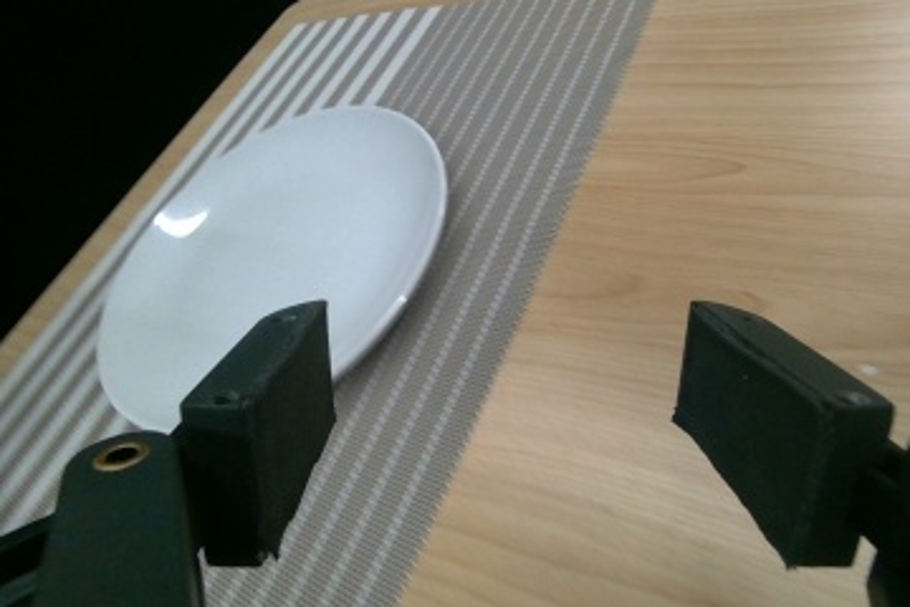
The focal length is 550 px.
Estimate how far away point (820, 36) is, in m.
0.24
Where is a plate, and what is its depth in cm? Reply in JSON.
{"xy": [304, 221], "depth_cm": 30.1}
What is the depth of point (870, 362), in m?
0.17
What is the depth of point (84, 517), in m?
0.06
